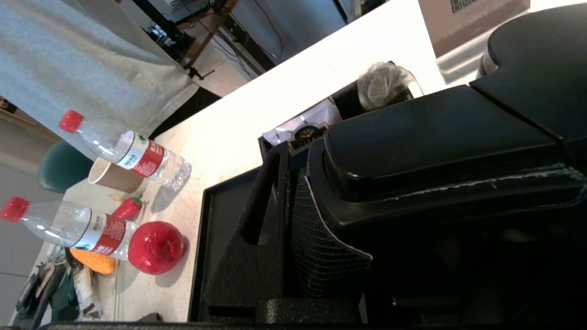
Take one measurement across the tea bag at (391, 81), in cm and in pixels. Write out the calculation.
Physical size ≈ 5.2 cm
Opposite edges: (357, 91), (413, 75)
Apparent size = sqrt((413 - 357)^2 + (91 - 75)^2) = 58 px
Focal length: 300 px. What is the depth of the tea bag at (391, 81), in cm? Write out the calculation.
Depth = focal length * physical size / apparent size = 300 * 5.2 / 58 = 26.9 cm
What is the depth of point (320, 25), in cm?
168.4
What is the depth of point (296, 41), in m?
1.75
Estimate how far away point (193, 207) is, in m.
0.51
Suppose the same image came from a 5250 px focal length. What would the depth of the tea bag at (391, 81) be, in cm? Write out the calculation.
Depth = focal length * physical size / apparent size = 5250 * 5.2 / 58 = 470.7 cm
